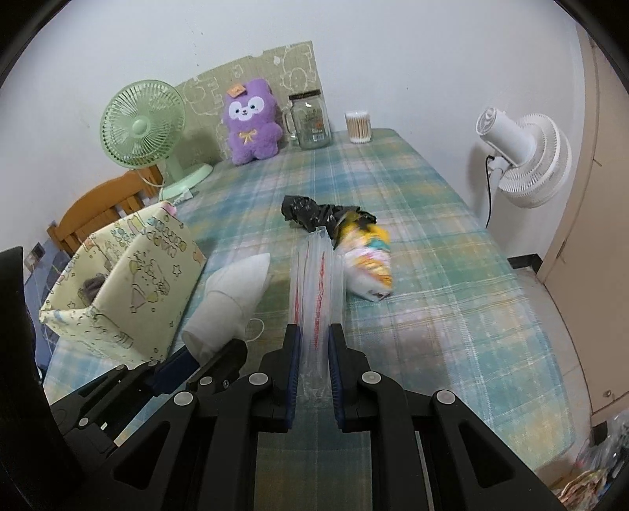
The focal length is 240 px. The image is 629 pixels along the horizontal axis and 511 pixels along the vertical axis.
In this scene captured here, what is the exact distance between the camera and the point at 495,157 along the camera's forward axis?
0.441 meters

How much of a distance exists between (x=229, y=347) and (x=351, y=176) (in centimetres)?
33.0

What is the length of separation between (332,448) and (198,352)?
0.105 metres

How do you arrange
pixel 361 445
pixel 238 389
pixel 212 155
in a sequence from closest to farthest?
pixel 238 389
pixel 361 445
pixel 212 155

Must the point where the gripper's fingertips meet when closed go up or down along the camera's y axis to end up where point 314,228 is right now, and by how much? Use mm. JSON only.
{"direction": "up", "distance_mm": 83}

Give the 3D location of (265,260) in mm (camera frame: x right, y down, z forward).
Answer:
(-34, -7, 174)

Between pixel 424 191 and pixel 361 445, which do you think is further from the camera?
pixel 424 191

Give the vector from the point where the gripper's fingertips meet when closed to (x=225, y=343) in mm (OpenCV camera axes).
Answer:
(-54, 8, 7)

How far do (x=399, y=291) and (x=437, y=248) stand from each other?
0.072 metres

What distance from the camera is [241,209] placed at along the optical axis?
370mm

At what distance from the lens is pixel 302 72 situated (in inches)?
18.13

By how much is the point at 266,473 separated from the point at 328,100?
0.707 metres

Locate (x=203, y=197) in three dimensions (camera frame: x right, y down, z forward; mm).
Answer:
(-231, -154, 458)

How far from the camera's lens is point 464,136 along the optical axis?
1.785 feet

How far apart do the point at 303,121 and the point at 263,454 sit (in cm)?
56.6

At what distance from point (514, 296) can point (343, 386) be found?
0.644 feet

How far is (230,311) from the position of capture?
0.140m

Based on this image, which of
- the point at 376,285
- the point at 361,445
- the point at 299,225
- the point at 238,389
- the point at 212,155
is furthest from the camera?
the point at 212,155

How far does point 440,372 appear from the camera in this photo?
146 mm

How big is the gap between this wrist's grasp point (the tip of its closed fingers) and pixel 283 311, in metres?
0.090

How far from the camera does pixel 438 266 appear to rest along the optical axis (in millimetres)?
210

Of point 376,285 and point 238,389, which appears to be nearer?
point 238,389

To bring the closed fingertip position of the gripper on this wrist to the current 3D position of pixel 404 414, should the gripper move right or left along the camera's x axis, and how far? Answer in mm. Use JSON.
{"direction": "right", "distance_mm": 26}

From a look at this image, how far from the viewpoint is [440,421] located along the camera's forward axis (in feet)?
0.180

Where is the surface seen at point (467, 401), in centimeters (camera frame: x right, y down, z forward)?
(10.7, 9.1, 12.4)

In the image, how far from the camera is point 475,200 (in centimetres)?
70.1

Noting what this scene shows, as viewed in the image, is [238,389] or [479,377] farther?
[479,377]
